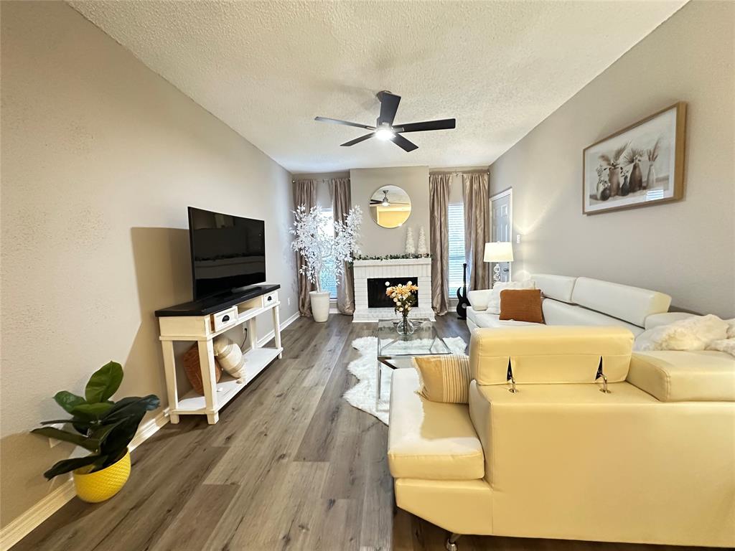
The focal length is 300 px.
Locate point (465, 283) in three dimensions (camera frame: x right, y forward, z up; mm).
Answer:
(1776, 5426, -137)

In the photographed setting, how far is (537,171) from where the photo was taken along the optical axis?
387 cm

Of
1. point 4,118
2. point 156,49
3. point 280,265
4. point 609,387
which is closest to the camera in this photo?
point 609,387

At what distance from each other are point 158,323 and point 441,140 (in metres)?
3.95

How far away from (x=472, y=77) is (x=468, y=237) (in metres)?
3.49

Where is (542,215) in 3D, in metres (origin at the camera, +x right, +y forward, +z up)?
(2.24, 3.84, 0.77)

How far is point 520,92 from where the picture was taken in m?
2.90

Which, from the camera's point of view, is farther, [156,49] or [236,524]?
[156,49]

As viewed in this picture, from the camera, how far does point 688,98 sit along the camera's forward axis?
1.88m

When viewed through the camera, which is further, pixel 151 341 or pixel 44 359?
pixel 151 341

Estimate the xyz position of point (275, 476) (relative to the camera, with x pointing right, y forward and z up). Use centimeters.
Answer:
(-56, 181, -121)

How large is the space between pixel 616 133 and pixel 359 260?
150 inches

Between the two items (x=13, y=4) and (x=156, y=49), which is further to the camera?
(x=156, y=49)

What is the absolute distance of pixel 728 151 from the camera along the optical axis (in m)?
1.68

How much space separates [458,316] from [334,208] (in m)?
3.07

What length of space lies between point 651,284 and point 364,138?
2.75 meters

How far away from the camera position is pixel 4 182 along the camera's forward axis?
143 centimetres

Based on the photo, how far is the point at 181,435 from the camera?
2.23 metres

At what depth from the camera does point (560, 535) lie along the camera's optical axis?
122 centimetres

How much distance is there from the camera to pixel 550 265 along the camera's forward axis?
12.1ft

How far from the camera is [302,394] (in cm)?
280

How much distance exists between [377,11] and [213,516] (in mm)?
2977

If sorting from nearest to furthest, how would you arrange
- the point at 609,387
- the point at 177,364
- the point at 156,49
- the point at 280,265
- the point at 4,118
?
the point at 609,387, the point at 4,118, the point at 156,49, the point at 177,364, the point at 280,265
